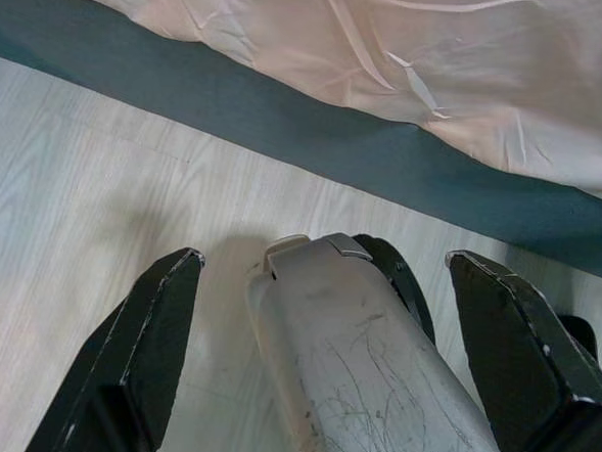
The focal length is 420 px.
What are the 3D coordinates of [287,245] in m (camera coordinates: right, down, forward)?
(-0.009, 0.012, 0.258)

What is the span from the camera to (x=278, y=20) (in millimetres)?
252

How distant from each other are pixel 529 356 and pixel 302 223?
1.505 feet

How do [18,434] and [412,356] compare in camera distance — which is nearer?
[412,356]

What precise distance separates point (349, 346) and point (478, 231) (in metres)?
0.480

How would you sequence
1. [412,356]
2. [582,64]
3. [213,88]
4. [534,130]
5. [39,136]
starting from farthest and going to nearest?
[39,136]
[213,88]
[534,130]
[582,64]
[412,356]

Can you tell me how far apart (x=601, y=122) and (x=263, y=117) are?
0.928ft

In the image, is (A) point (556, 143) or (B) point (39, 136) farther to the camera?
(B) point (39, 136)

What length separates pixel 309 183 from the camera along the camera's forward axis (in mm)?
544

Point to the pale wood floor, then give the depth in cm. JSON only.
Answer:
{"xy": [88, 201], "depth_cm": 50.6}

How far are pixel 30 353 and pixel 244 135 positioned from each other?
0.352 m

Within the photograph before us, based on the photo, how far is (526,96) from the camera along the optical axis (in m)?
0.236

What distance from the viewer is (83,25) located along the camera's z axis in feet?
1.117

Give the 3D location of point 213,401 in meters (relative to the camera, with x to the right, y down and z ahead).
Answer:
(-0.106, 0.210, 0.498)

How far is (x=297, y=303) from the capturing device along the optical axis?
0.172 m

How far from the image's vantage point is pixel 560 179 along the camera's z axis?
0.291 metres

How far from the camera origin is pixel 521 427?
0.078 m

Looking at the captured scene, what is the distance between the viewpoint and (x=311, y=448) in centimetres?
12.1
